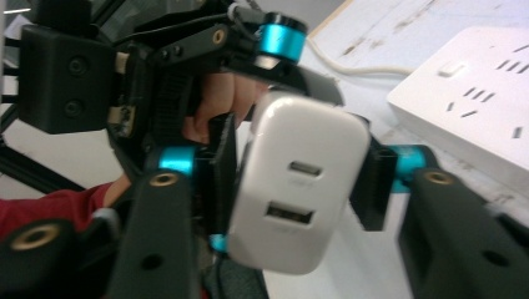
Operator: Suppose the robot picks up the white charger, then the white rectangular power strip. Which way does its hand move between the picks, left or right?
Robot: right
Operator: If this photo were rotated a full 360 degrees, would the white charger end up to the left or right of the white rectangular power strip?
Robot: left
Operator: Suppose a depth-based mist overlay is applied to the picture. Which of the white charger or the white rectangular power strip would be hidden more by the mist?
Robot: the white rectangular power strip
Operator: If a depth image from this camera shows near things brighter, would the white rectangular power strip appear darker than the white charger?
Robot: yes
